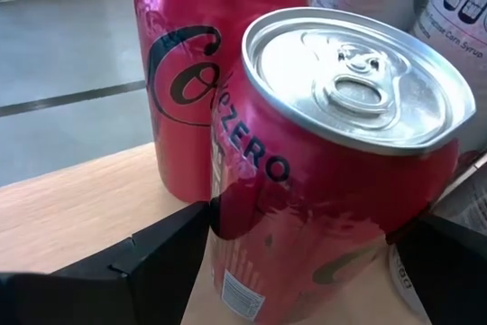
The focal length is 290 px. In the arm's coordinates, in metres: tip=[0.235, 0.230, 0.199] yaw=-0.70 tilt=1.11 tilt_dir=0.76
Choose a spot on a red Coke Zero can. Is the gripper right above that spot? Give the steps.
Red Coke Zero can: pixel (329, 189)
Spot straight below the gripper: (304, 216)
Offset right in the image ≈ -0.007 m, ignoring height (the point only appears right of the landing spot because of the viewpoint)
Offset up in the image ≈ -0.021 m, ignoring height (the point only appears above the landing spot because of the viewpoint)
Image right, in the arm's axes = (cos(yaw), sin(yaw)) = (cos(-0.70), sin(-0.70)) = (0.765, -0.644)
Image up, in the arm's axes = (-sin(yaw), cos(yaw)) = (0.644, 0.765)
Move = offset right * image right + offset up * image up = -0.007 * (0.765, -0.644) + (-0.021) * (0.644, 0.765) = (-0.019, -0.012) m
Goal = tip + move = (0.235, 0.230) + (-0.019, -0.012) = (0.216, 0.218) m
Length of the move = sqrt((-0.019)^2 + (-0.012)^2) = 0.022 m
Lined up (within 0.02 m)? 0.022 >= 0.02, so no
